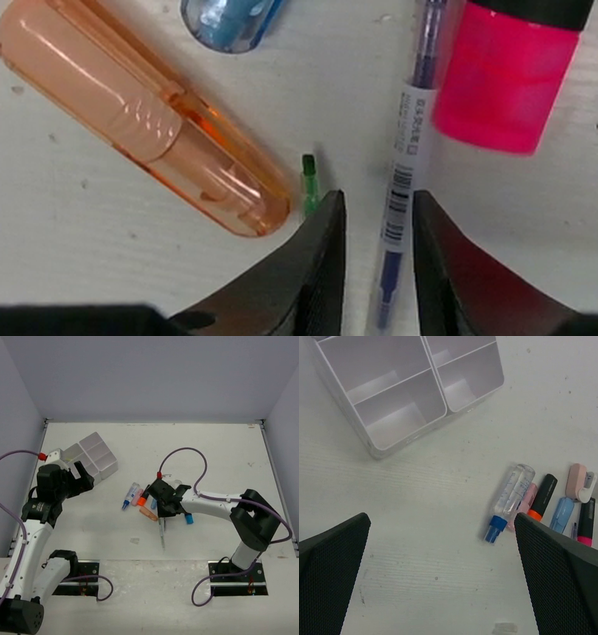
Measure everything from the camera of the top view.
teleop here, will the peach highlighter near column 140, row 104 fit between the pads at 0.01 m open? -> no
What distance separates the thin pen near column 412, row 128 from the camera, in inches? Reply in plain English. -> The thin pen near column 412, row 128 lies at roughly 6.0 in from the camera.
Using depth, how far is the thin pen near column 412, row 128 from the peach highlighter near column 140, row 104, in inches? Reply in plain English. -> The direct distance between the thin pen near column 412, row 128 and the peach highlighter near column 140, row 104 works out to 2.7 in.
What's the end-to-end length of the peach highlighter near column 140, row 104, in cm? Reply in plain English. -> The actual length of the peach highlighter near column 140, row 104 is close to 8.5 cm.
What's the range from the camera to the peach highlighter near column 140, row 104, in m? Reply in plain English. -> Looking through the camera, the peach highlighter near column 140, row 104 is about 0.149 m away.
